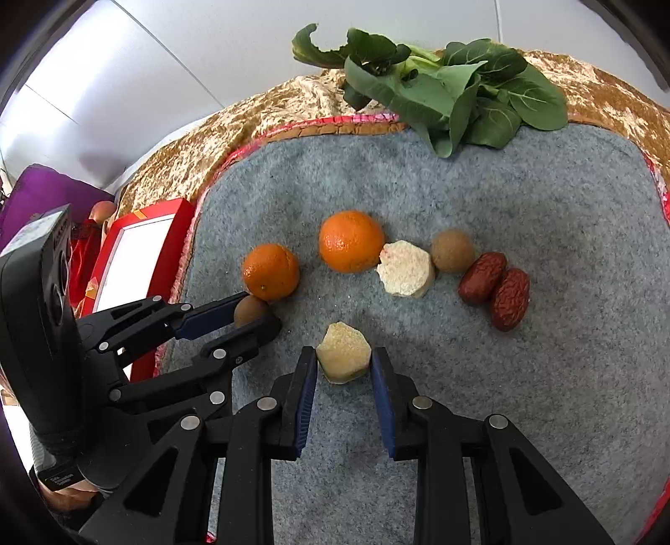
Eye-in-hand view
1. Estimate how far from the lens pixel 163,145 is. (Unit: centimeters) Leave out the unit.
33.4
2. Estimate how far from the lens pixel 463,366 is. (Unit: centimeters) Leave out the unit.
10.9
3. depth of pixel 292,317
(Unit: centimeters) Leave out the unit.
15.9
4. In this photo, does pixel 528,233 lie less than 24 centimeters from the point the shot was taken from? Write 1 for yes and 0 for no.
1
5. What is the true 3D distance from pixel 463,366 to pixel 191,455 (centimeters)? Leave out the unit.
11.6
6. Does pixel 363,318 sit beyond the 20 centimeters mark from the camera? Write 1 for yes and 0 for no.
0
